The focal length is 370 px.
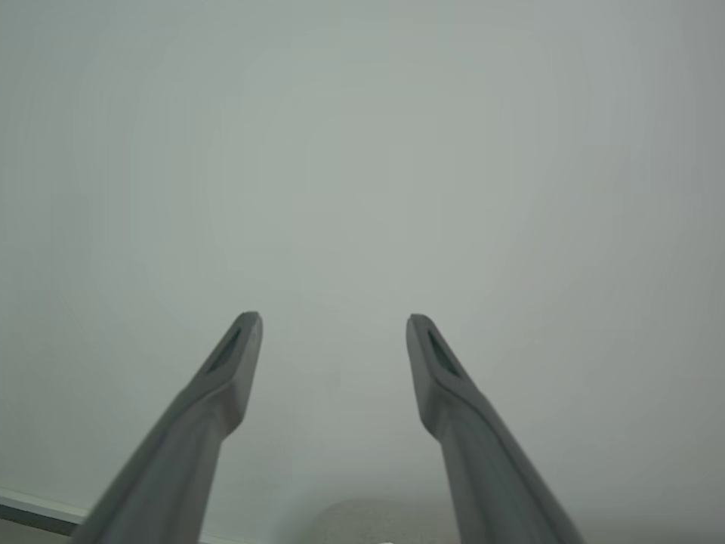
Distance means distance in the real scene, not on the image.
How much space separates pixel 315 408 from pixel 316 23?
0.527 meters

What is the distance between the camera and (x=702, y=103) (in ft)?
1.558

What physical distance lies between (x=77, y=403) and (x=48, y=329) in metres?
0.134

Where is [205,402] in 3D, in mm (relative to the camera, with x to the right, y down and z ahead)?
(-32, 26, 71)

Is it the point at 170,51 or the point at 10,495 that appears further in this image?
the point at 10,495

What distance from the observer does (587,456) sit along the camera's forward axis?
57.6cm

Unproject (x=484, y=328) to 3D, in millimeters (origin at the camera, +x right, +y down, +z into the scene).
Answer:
(174, 82, 537)

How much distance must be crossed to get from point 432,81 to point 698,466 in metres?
0.723

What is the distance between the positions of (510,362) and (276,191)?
41.7cm

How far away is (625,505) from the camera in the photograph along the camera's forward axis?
0.592 m

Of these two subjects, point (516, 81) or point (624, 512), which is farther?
point (624, 512)

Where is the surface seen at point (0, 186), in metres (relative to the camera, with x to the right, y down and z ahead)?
(-0.528, -0.127, 0.493)

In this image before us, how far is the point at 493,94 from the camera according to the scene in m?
0.476

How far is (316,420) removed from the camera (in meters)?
0.566

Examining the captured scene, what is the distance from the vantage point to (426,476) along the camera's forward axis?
23.08 inches

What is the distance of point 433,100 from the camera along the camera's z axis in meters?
0.477

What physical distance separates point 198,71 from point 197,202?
16.3cm

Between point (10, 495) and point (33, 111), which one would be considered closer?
point (33, 111)

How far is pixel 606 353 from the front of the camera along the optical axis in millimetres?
542

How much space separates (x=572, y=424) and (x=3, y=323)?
91.4 centimetres

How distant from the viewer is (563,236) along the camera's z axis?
510 millimetres
